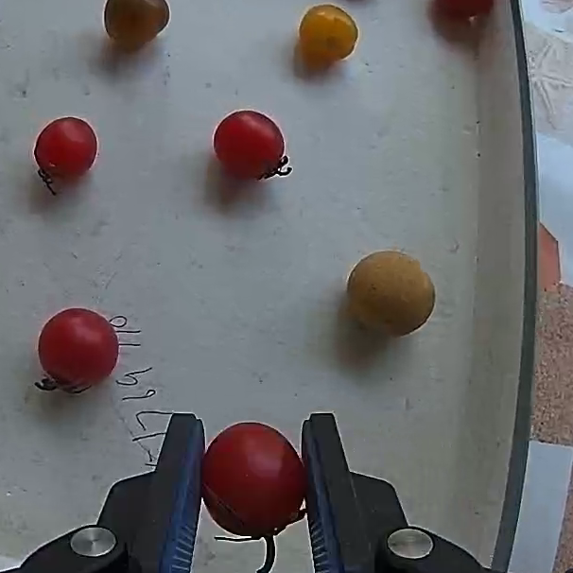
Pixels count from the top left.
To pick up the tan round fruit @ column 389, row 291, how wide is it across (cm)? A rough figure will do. Roughly 3 centimetres.
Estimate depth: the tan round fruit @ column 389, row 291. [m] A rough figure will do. About 0.17 metres.
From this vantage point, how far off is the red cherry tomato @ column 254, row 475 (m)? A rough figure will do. Its depth is about 0.11 metres.
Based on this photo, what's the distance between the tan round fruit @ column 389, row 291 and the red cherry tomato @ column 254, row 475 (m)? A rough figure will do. I'd say 0.08 metres.
